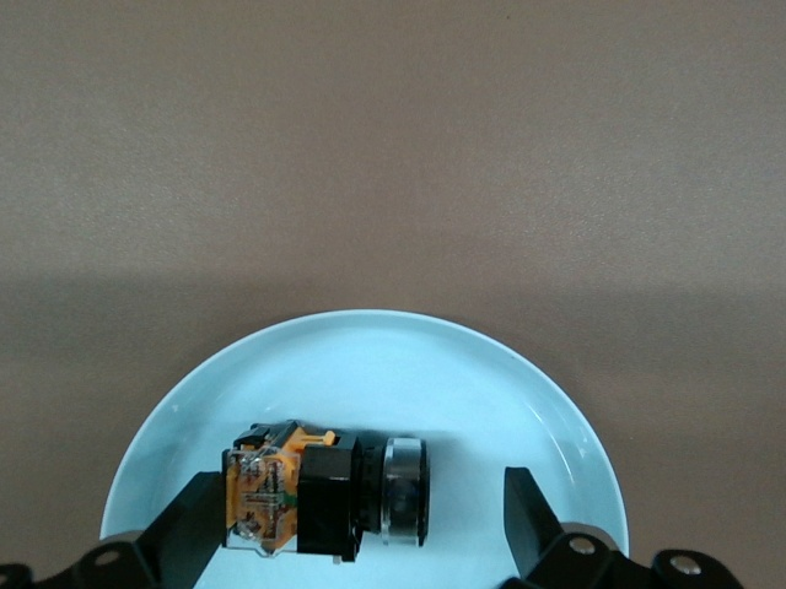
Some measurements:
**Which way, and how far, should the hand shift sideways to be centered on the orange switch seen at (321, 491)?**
left 13 millimetres

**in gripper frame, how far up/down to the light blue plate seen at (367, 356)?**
up 41 millimetres

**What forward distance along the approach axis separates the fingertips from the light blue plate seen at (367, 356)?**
~11 millimetres

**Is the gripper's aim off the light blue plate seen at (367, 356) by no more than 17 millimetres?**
no

